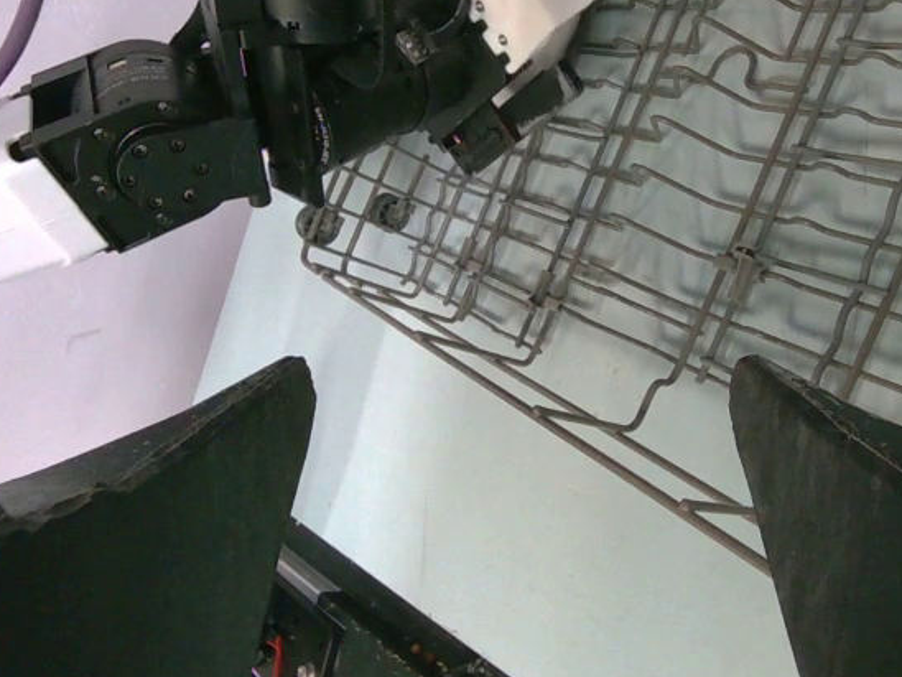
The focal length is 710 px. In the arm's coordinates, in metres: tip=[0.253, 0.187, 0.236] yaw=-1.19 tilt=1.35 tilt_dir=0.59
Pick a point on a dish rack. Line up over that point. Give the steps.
Dish rack: at (861, 182)
Spot straight below the gripper: (883, 471)
Gap right in the picture ≈ 0.017 m, after correcting for the viewing angle (in raw pixels, the point is left of the landing spot)
Gap up in the picture ≈ 0.133 m
Picture right, in the arm's axes = (cos(yaw), sin(yaw)) = (cos(-1.19), sin(-1.19)) = (0.372, -0.928)
Picture up, in the arm's axes = (-sin(yaw), cos(yaw)) = (0.928, 0.372)
Move = gap right × picture right + gap up × picture up = 0.017 × (0.372, -0.928) + 0.133 × (0.928, 0.372) = (0.130, 0.034) m
Goal = tip + move = (0.253, 0.187) + (0.130, 0.034) = (0.383, 0.221) m
Length of the move = √(0.130² + 0.034²) = 0.134 m
Lined up to begin with (within 0.02 m)? 0.134 ≥ 0.02, so no
